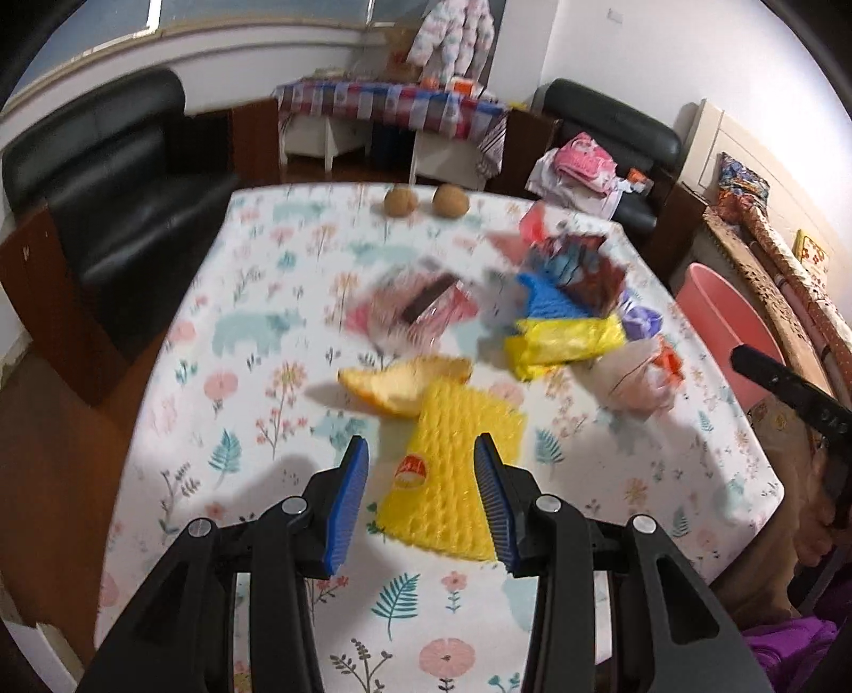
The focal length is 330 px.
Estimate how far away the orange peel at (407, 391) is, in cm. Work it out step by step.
Physical size ≈ 3.4 cm
Endpoints: (402, 359), (412, 418)
Apparent size = √((412 - 402)² + (418 - 359)²) = 60 px
Distance from the camera = focal length · physical size / apparent size = 330 · 3.4 / 60 = 18.7 cm
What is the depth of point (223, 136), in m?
0.624
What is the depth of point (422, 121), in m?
1.164
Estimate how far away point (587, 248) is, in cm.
19.7
